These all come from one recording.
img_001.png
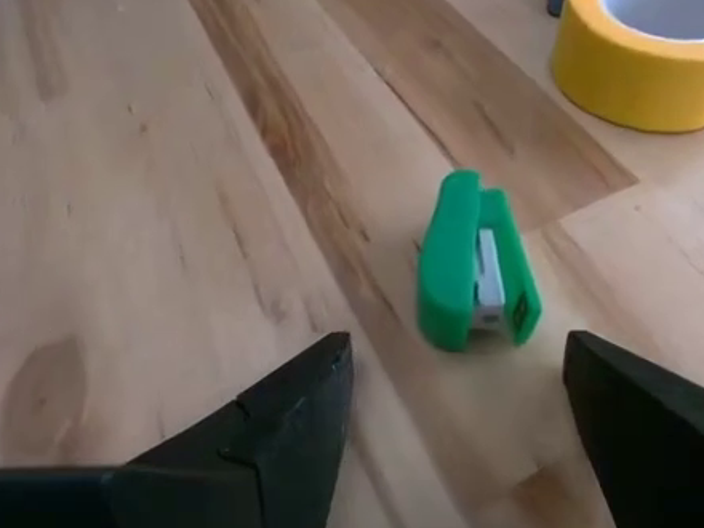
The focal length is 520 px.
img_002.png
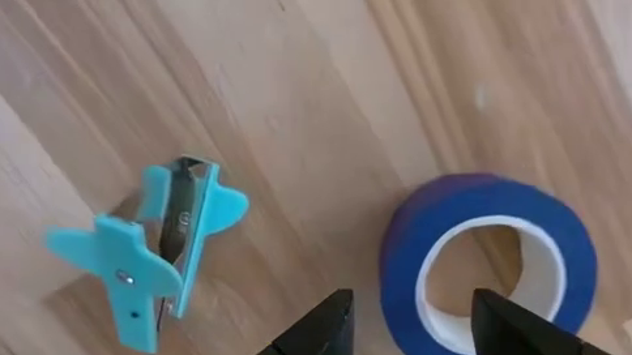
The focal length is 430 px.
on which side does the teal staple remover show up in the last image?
Left.
